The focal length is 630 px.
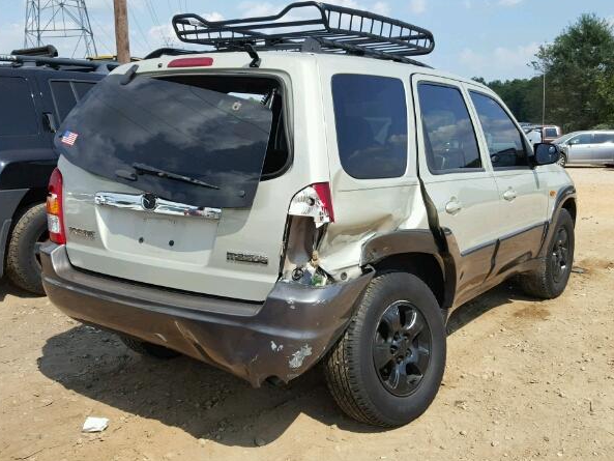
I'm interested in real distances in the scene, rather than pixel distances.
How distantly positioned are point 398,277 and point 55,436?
78.2 inches

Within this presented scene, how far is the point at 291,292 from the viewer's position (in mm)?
2708

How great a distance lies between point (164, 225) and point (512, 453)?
2.07 m

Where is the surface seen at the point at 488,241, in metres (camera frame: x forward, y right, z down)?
(4.23, 1.21, 0.08)

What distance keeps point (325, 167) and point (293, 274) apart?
49cm

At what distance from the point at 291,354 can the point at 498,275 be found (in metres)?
2.43

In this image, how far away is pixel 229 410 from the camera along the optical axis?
3.60 meters

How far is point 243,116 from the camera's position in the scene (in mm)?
2857

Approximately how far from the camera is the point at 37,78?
607 centimetres

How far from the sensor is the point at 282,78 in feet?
9.53

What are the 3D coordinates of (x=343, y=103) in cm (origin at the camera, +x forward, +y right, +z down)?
(304, 17, -61)

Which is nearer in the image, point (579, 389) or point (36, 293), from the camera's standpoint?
point (579, 389)

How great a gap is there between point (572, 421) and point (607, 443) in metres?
0.25

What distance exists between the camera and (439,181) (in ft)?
12.0

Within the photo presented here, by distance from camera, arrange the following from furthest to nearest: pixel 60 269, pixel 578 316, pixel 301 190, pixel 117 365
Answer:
1. pixel 578 316
2. pixel 117 365
3. pixel 60 269
4. pixel 301 190

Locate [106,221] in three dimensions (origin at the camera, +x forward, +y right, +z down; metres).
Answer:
(3.22, -1.03, -0.05)

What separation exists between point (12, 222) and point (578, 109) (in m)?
54.8

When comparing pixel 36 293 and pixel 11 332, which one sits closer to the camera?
pixel 11 332

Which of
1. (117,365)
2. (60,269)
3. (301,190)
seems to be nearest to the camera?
(301,190)

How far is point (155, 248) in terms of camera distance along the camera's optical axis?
10.0 feet

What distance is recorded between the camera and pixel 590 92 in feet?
169

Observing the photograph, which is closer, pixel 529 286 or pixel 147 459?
pixel 147 459

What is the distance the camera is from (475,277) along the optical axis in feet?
13.7
